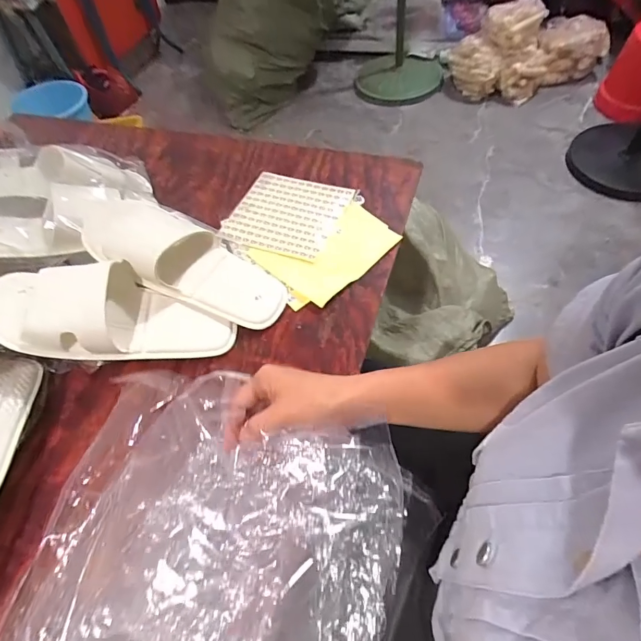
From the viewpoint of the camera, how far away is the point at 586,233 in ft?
4.852

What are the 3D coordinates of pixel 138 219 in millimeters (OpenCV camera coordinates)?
(-236, -131, 522)

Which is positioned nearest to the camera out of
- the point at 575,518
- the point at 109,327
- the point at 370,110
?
the point at 575,518

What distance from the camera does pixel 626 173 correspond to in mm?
1543

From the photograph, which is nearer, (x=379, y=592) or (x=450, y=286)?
(x=379, y=592)

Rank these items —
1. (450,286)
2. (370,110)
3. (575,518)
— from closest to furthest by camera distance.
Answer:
(575,518) → (450,286) → (370,110)

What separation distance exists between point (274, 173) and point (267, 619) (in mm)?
618

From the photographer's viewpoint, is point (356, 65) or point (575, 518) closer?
point (575, 518)

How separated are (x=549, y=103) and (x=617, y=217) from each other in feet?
2.500

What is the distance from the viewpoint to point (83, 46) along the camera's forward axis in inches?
82.04

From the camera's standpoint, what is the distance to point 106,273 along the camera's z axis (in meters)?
0.483

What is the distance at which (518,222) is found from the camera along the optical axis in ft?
5.036

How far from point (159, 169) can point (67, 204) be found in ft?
0.741

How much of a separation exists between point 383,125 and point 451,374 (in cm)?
167.9

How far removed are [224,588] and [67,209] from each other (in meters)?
0.494

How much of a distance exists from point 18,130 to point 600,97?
2181 mm

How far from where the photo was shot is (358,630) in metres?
0.353

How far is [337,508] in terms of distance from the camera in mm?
392

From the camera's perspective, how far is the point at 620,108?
1.744 meters

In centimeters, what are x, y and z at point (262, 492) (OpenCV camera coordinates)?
(-5.7, 17.0, 39.7)

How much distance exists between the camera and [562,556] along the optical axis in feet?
0.674

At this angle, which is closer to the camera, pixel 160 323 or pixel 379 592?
pixel 379 592

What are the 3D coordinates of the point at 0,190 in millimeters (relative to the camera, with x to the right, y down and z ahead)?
(-472, -191, 595)
